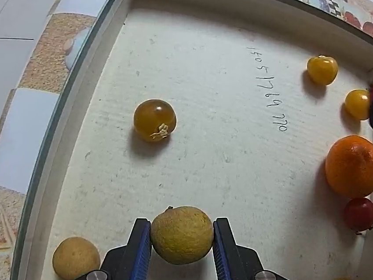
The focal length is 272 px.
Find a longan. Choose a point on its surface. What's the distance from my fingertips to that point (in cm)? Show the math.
Where the fingertips would meet: pixel (181, 226), depth ≈ 13.1 cm
Longan: pixel (182, 235), depth ≈ 10.6 cm
Forward = object depth − fingertip depth = 10.6 − 13.1 = -2.5 cm
Right of the fingertips ≈ 0.0 cm
Down from the fingertips ≈ -0.3 cm
Distance = √(forward² + right² + down²) = √((-2.5)² + 0.0² + (-0.3)²) = 2.5 cm
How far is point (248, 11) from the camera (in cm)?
17.6
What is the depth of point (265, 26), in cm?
18.3
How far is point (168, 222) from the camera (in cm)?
11.0
